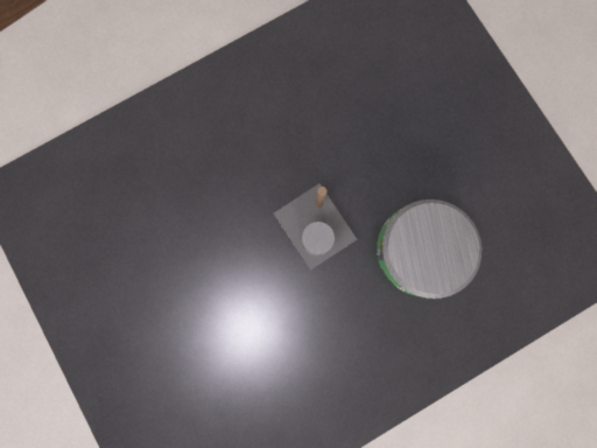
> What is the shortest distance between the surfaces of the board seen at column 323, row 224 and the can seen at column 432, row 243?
about 2.0 cm
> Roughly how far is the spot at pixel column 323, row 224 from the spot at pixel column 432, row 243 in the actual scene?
about 9.8 cm
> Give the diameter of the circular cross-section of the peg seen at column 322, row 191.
about 0.7 cm
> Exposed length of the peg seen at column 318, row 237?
about 4.6 cm
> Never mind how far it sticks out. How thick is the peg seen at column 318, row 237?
about 2.6 cm
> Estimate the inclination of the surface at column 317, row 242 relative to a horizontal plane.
about 0°
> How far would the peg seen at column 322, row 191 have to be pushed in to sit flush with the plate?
about 5.8 cm
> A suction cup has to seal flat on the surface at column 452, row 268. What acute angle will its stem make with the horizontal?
about 90°
